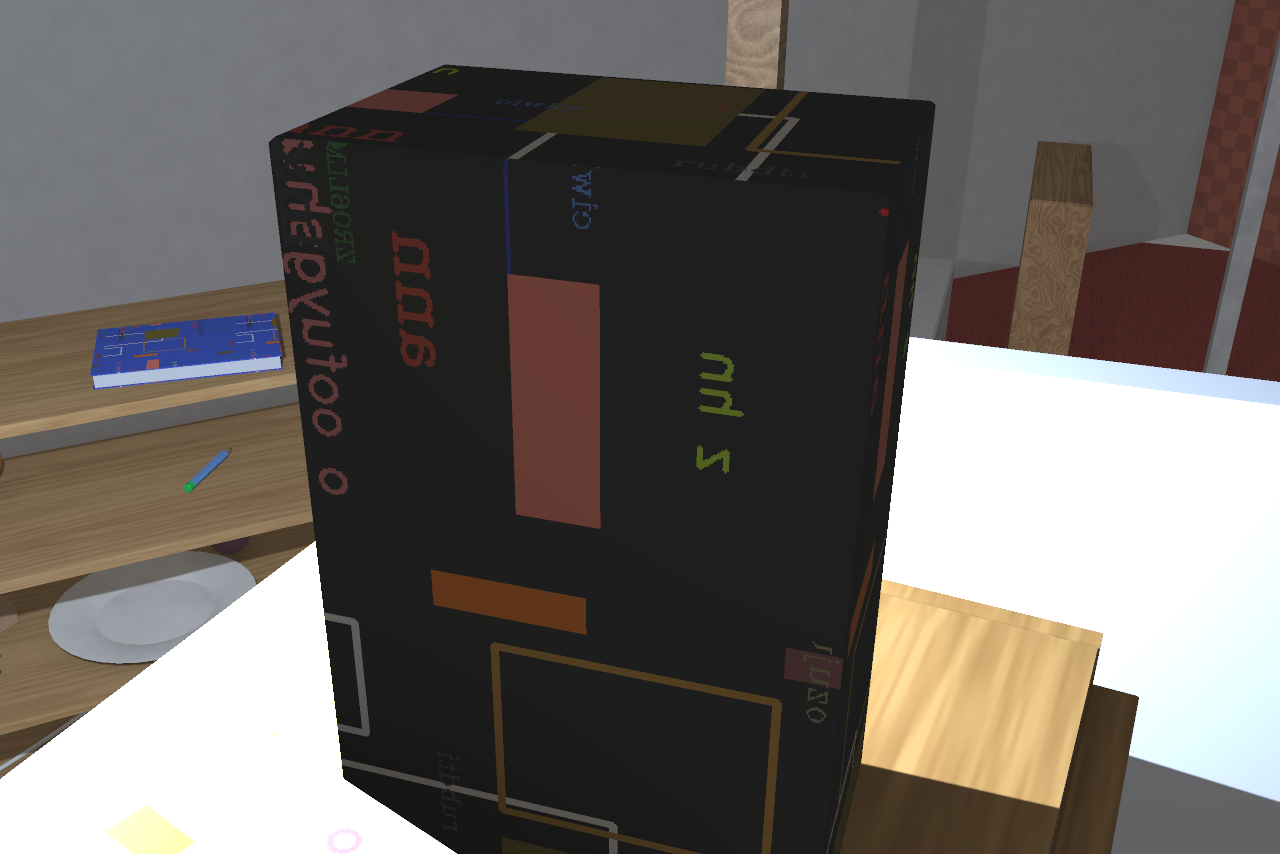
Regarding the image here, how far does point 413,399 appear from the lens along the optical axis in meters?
0.207

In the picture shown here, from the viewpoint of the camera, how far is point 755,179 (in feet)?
0.579

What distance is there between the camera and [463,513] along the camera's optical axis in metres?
0.214

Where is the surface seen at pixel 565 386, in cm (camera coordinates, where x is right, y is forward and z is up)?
(-1.1, 19.7, 0.6)

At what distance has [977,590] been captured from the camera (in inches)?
18.72

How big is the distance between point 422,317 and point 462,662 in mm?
65

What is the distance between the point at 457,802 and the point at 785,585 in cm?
8.5

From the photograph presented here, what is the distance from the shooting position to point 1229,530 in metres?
0.437

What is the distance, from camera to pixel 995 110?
3.738 meters

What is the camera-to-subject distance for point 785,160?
0.609 feet

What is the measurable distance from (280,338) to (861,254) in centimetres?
125.4

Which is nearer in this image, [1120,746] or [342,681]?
[342,681]

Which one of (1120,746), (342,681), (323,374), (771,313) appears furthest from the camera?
(1120,746)

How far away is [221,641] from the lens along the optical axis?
326 millimetres

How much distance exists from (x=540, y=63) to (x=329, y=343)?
2.940m

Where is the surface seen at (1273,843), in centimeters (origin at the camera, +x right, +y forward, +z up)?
(23.8, 48.4, -15.7)

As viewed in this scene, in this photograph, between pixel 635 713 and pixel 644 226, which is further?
pixel 635 713

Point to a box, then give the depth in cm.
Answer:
(603, 447), 20.0 cm
